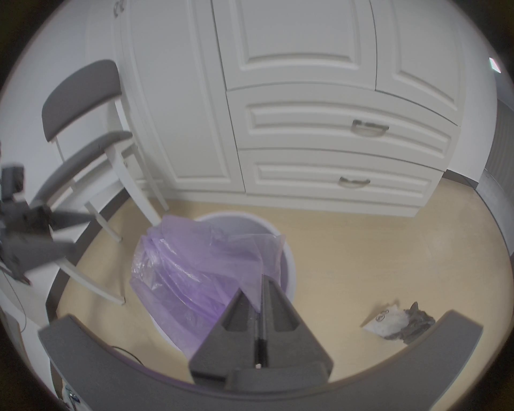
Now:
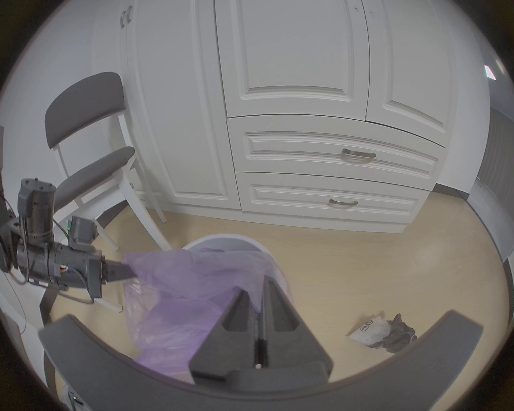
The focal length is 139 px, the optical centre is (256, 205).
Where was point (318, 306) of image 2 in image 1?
[330, 294]
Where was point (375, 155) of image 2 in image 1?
[387, 127]
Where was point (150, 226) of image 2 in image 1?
[145, 208]
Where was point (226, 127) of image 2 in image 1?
[226, 101]
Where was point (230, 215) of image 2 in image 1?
[233, 198]
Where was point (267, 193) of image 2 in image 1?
[272, 172]
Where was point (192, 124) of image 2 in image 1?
[190, 102]
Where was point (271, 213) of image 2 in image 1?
[277, 194]
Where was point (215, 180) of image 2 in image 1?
[216, 160]
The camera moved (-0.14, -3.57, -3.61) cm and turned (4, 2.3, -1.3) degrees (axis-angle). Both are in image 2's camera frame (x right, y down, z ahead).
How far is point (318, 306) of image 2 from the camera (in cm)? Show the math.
Same point in image 1: (330, 294)
Lens distortion: too large to triangulate
Depth ≈ 34.4 cm
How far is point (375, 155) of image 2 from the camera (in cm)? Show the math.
Same point in image 1: (387, 127)
Lens distortion: too large to triangulate
Depth ≈ 31.9 cm
